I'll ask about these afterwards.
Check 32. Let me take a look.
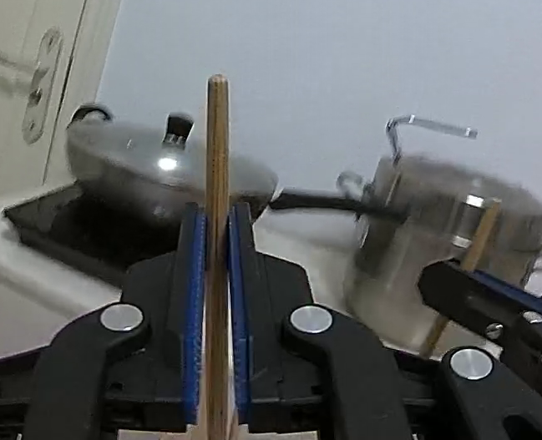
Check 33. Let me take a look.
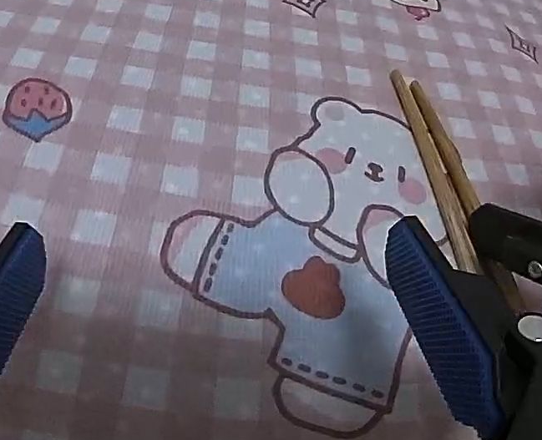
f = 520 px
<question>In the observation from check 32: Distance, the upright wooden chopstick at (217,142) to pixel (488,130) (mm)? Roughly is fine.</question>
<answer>Looks like 899mm.</answer>
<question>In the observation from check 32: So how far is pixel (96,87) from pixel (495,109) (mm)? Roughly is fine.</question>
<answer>approx 790mm</answer>
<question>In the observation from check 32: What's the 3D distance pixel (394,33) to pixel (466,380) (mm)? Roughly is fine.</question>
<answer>Just about 914mm.</answer>
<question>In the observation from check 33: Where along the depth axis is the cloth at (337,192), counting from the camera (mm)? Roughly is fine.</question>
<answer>185mm or so.</answer>
